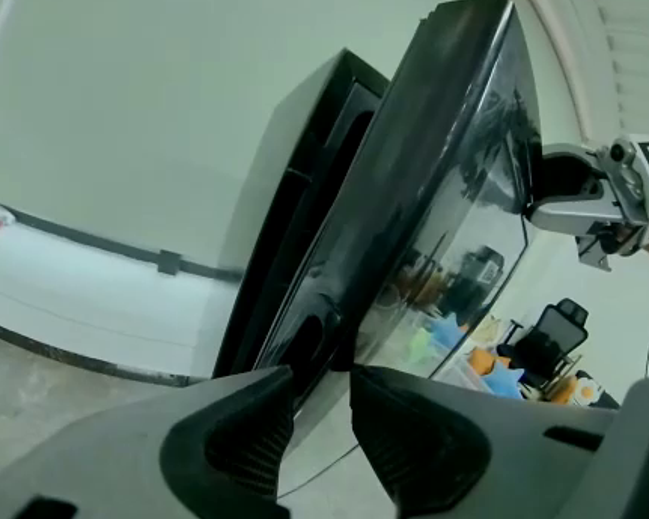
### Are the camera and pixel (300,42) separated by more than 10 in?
Yep

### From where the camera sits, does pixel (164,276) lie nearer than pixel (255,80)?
Nope

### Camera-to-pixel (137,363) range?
25.7 in

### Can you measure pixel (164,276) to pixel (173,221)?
8.8 in

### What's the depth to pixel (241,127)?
24.3 in

